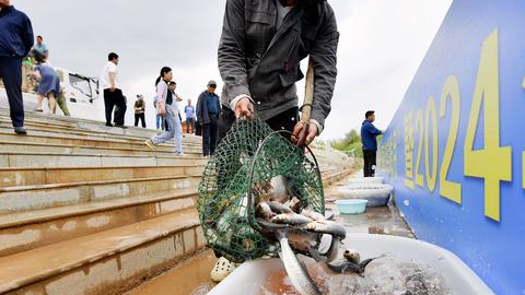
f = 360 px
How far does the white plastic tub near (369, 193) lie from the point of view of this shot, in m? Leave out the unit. 4.83
